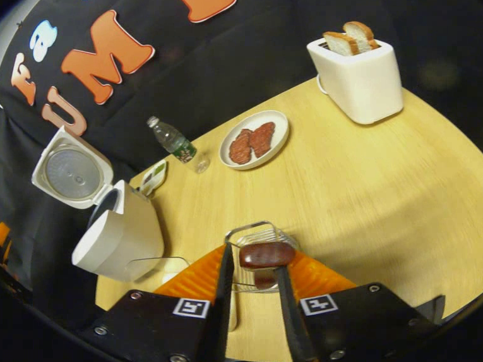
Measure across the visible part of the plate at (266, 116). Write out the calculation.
Actual size: about 21.2 cm
Edges: (222, 162), (287, 119)
Size in pixels = sqrt((287 - 222)^2 + (162 - 119)^2) = 78 px
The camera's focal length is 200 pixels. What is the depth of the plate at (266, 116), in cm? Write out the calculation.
Depth = focal length * actual size / size in pixels = 200 * 21.2 / 78 = 54.4 cm
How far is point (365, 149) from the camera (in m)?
0.326
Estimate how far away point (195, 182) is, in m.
0.582
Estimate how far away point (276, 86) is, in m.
0.688
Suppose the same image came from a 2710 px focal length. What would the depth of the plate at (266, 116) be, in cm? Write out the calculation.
Depth = focal length * actual size / size in pixels = 2710 * 21.2 / 78 = 736.6 cm
